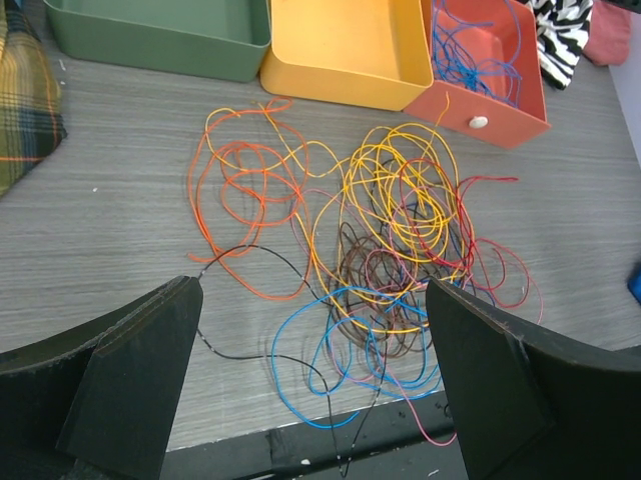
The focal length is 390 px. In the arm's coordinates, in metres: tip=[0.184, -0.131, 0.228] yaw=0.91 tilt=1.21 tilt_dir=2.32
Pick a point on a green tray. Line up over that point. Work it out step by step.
Green tray: pixel (216, 39)
Where the gripper would land: (218, 331)
Error right in the image ≈ -0.031 m
Error up in the image ≈ 0.245 m
Image right, in the arm's axes = (cos(yaw), sin(yaw)) = (cos(0.91), sin(0.91)) = (0.614, 0.790)
Image up, in the arm's axes = (-sin(yaw), cos(yaw)) = (-0.790, 0.614)
Move = error right · image right + error up · image up = -0.031 · (0.614, 0.790) + 0.245 · (-0.790, 0.614) = (-0.213, 0.126) m
Goal = tip + move = (0.184, -0.131) + (-0.213, 0.126) = (-0.029, -0.005) m
Distance to move = √((-0.213)² + 0.126²) = 0.247 m
Already lined up (within 0.02 m)? 0.247 ≥ 0.02, so no
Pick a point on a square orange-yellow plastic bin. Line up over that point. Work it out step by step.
Square orange-yellow plastic bin: pixel (353, 52)
Where the gripper would land: (218, 331)
Error right in the image ≈ 0.131 m
Error up in the image ≈ 0.330 m
Image right, in the arm's axes = (cos(yaw), sin(yaw)) = (cos(0.91), sin(0.91)) = (0.614, 0.790)
Image up, in the arm's axes = (-sin(yaw), cos(yaw)) = (-0.790, 0.614)
Move = error right · image right + error up · image up = 0.131 · (0.614, 0.790) + 0.330 · (-0.790, 0.614) = (-0.180, 0.306) m
Goal = tip + move = (0.184, -0.131) + (-0.180, 0.306) = (0.004, 0.175) m
Distance to move = √((-0.180)² + 0.306²) = 0.355 m
Already lined up (within 0.02 m)? 0.355 ≥ 0.02, so no
